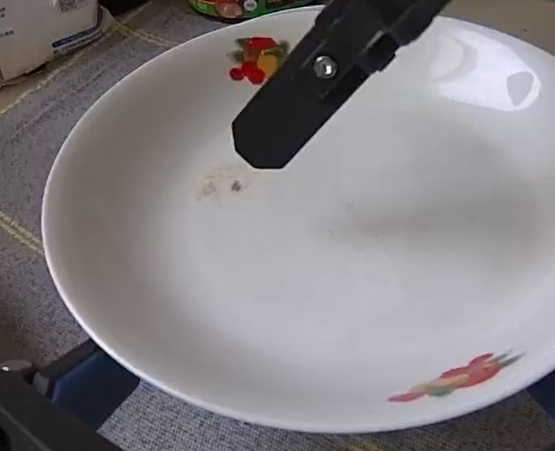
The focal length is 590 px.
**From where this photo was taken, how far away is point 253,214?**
Around 182 millimeters.

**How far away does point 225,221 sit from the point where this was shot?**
Its depth is about 181 millimeters.

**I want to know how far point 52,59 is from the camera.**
Depth: 332 millimeters.

